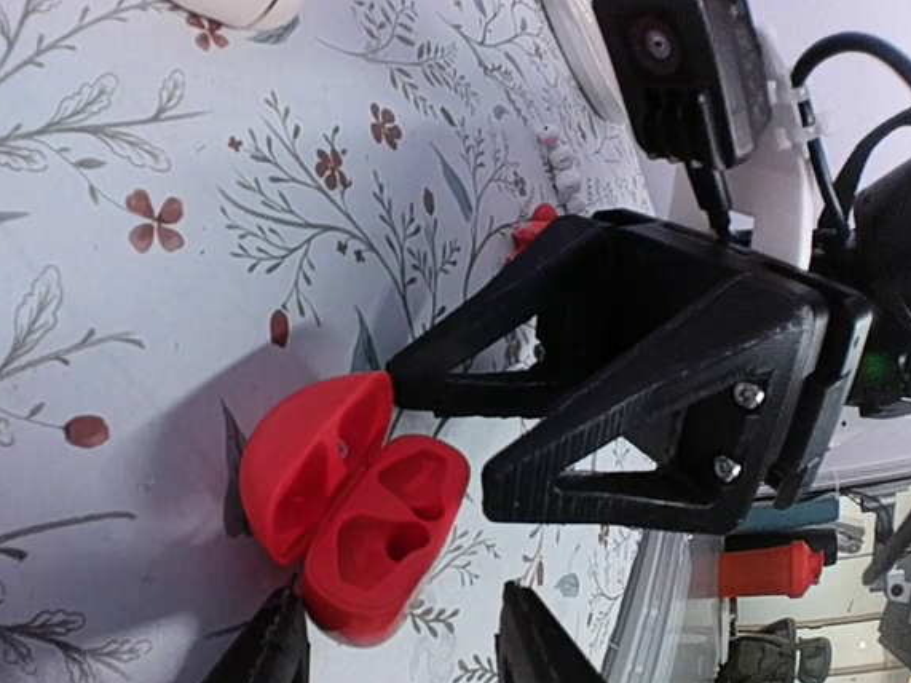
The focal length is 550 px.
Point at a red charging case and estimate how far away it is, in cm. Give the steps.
Location: (345, 501)
Opposite edges: (271, 412), (423, 576)
Apparent size = √((423 - 271)² + (576 - 412)²) = 224 px
True size ≈ 3.9 cm
Distance from the camera = focal length · true size / apparent size = 550 · 3.9 / 224 = 9.6 cm
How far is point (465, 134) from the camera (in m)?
0.21
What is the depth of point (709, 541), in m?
0.60
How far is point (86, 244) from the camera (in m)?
0.09
